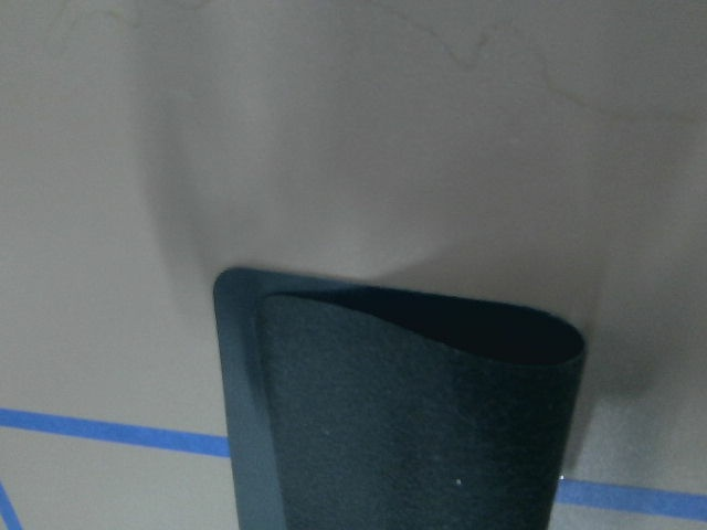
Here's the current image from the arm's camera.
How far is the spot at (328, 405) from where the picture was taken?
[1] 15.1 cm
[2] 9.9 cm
1
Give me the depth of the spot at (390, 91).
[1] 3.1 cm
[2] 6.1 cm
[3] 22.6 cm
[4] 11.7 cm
4
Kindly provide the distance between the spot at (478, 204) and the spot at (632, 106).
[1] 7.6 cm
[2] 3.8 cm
2
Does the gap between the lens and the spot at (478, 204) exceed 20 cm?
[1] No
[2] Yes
1
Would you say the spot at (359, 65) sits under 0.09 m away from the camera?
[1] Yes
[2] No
2
